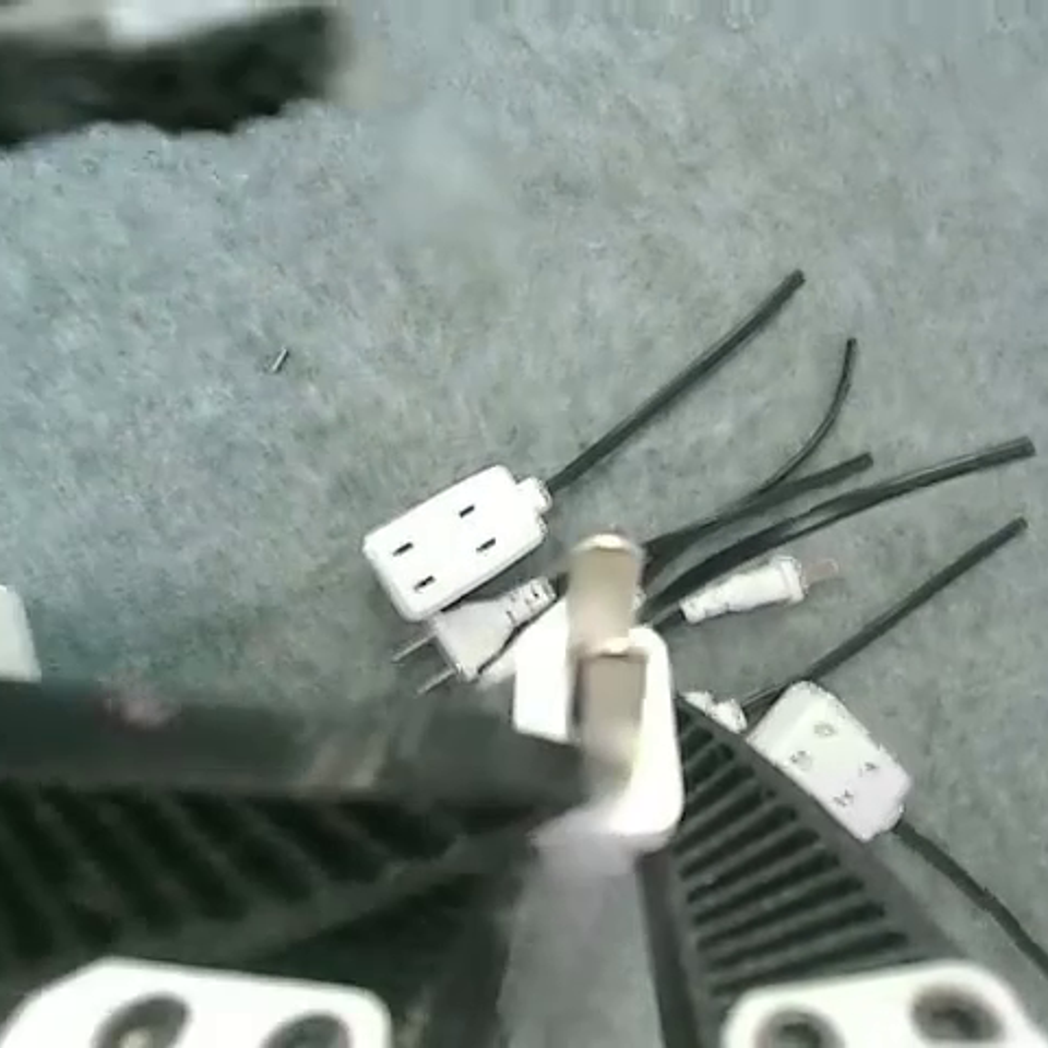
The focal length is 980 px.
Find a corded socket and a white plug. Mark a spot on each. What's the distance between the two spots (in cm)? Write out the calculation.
Corded socket: pixel (483, 525), depth ≈ 29.8 cm
White plug: pixel (782, 579), depth ≈ 32.1 cm
Difference in the image plane ≈ 9.5 cm
Depth difference = 32.1 - 29.8 = 2.3 cm
Distance = √(difference in the image plane² + depth difference²) = √(9.5² + 2.3²) = 9.8 cm
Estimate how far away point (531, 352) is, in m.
0.331
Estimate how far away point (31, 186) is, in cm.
29.9
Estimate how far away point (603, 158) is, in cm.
34.7
